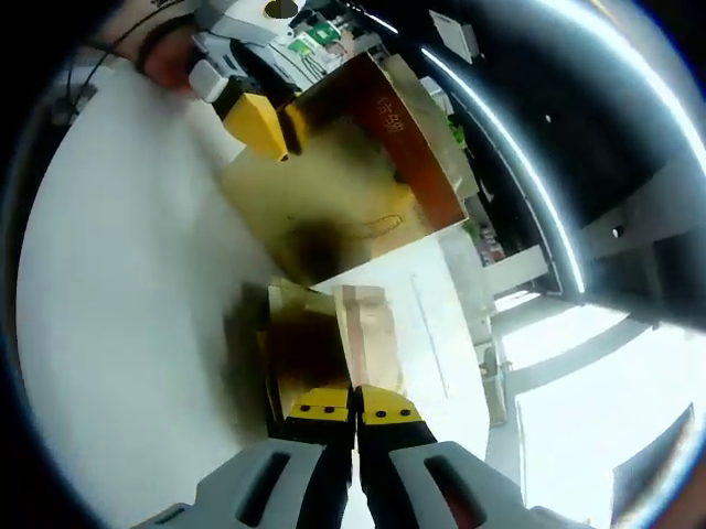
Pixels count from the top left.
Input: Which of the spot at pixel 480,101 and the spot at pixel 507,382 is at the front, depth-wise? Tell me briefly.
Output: The nearer one is the spot at pixel 507,382.
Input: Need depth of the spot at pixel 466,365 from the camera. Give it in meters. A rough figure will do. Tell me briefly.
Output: Estimated at 0.7 m.
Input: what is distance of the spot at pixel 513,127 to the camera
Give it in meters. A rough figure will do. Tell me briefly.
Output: The spot at pixel 513,127 sits about 2.7 m away.
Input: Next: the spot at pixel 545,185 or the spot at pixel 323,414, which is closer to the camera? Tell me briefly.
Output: The spot at pixel 323,414 is nearer the lens.
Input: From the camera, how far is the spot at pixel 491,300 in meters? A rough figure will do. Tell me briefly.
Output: Roughly 1.1 m from the viewpoint.
